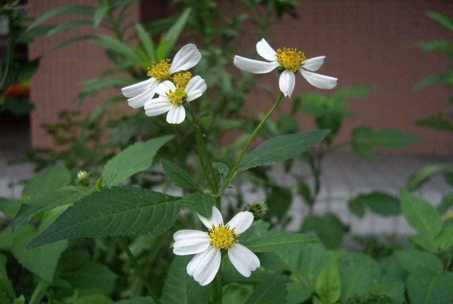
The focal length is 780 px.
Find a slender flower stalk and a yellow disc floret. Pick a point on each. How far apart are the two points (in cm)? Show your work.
Slender flower stalk: pixel (248, 143), depth ≈ 24.1 cm
Yellow disc floret: pixel (290, 58), depth ≈ 24.5 cm
Gap across the image ≈ 3.0 cm
Depth gap = 24.5 − 24.1 = 0.4 cm
Total distance = √(gap across the image² + depth gap²) = √(3.0² + 0.4²) = 3.0 cm
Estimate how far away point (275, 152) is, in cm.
24.7
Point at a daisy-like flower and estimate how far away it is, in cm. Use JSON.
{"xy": [287, 67], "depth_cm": 24.4}
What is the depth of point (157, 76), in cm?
24.4
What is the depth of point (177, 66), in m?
0.241
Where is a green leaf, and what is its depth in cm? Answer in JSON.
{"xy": [113, 216], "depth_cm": 22.1}
